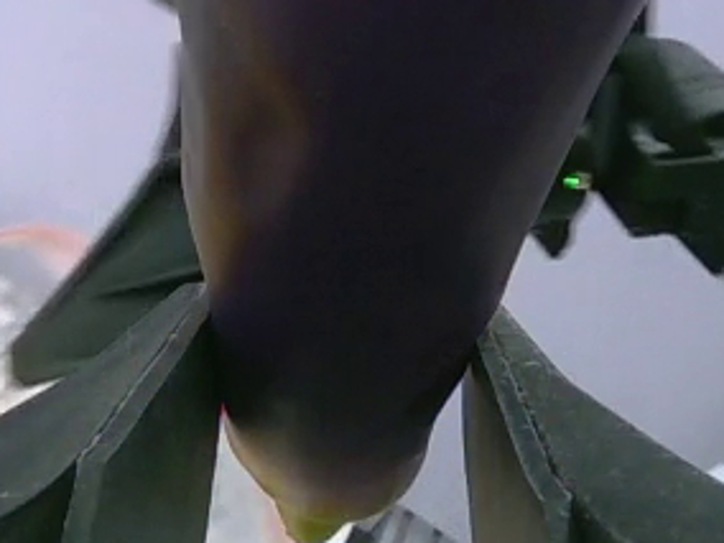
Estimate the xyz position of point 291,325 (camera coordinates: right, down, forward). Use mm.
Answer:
(-8, 6, 121)

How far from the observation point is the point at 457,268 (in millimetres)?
113

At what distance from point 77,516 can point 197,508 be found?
0.047 meters

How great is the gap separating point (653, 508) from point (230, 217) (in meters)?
0.059

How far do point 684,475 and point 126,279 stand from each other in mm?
260

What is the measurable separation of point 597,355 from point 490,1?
74.3 centimetres

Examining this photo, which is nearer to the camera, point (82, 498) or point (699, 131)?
point (82, 498)

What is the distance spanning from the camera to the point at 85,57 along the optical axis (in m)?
0.830

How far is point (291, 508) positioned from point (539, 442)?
0.073m

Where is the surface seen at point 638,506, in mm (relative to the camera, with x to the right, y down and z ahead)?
(20, 17, 75)

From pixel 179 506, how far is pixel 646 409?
0.740 meters

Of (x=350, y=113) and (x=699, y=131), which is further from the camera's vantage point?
(x=699, y=131)

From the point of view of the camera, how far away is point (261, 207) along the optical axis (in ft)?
0.358

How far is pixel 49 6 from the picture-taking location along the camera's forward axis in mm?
823

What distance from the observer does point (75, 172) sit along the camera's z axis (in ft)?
2.850

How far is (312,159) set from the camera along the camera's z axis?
0.100 m

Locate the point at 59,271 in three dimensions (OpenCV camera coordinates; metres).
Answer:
(-0.268, -0.001, 0.892)

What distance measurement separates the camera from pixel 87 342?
0.319 m

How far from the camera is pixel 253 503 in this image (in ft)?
2.526

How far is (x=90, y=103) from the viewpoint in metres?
0.843
